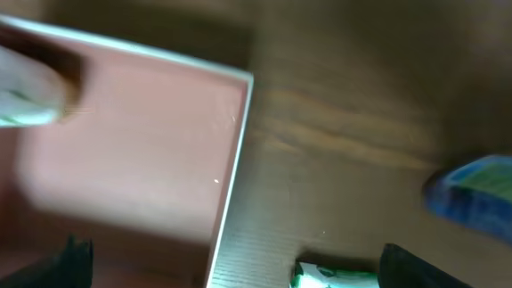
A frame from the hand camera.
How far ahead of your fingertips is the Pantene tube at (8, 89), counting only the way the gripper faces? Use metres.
about 0.10 m
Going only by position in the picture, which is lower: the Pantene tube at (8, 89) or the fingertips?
the fingertips
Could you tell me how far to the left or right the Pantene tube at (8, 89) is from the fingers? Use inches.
left: 5 in
